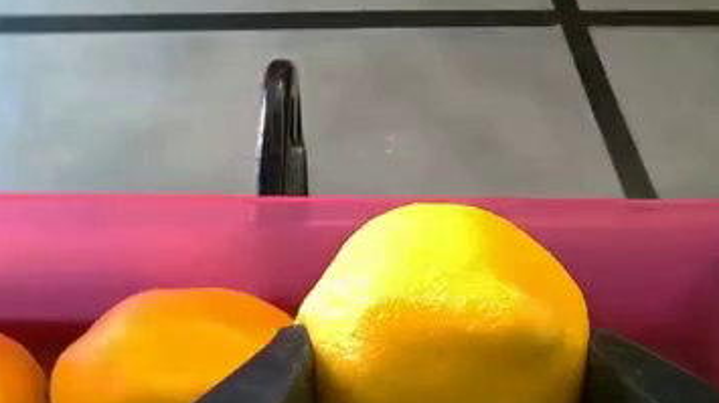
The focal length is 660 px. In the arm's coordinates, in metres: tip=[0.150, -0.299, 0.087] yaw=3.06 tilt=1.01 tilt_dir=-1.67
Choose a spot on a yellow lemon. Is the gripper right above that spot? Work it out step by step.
Yellow lemon: at (442, 357)
Spot straight below the gripper: (459, 353)
Offset right in the picture ~ -0.005 m
Offset up in the picture ~ -0.009 m
Picture right, in the arm's axes = (cos(yaw), sin(yaw)) = (cos(3.06), sin(3.06)) = (-0.997, 0.082)
Picture up, in the arm's axes = (-sin(yaw), cos(yaw)) = (-0.082, -0.997)
Move = offset right * picture right + offset up * picture up = -0.005 * (-0.997, 0.082) + (-0.009) * (-0.082, -0.997) = (0.006, 0.009) m
Target = tip + move = (0.150, -0.299) + (0.006, 0.009) = (0.156, -0.290) m
Length of the move = sqrt(0.006**2 + 0.009**2) = 0.011 m
Lined up (within 0.02 m)? 0.011 < 0.02, so yes
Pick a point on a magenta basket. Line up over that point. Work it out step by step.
Magenta basket: at (689, 288)
Spot straight below the gripper: (459, 353)
Offset right in the picture ~ 0.079 m
Offset up in the picture ~ 0.056 m
Picture right, in the arm's axes = (cos(yaw), sin(yaw)) = (cos(3.06), sin(3.06)) = (-0.997, 0.082)
Picture up, in the arm's axes = (-sin(yaw), cos(yaw)) = (-0.082, -0.997)
Move = offset right * picture right + offset up * picture up = 0.079 * (-0.997, 0.082) + 0.056 * (-0.082, -0.997) = (-0.083, -0.049) m
Target = tip + move = (0.150, -0.299) + (-0.083, -0.049) = (0.067, -0.348) m
Length of the move = sqrt((-0.083)**2 + (-0.049)**2) = 0.096 m
Lined up before moving (within 0.02 m)? 0.096 >= 0.02, so no
